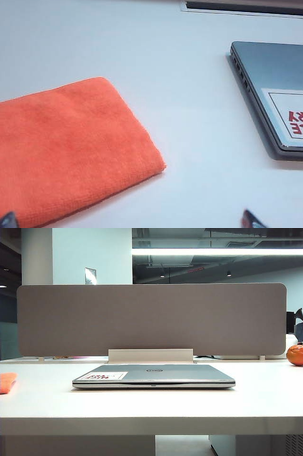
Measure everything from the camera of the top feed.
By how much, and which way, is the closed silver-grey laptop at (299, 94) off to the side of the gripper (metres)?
Estimate: 0.177 m to the right.
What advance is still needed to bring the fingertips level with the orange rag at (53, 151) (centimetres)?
Approximately 13.8 cm.
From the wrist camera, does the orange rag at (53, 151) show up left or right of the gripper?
Looks like left.
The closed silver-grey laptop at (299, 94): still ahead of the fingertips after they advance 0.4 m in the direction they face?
no
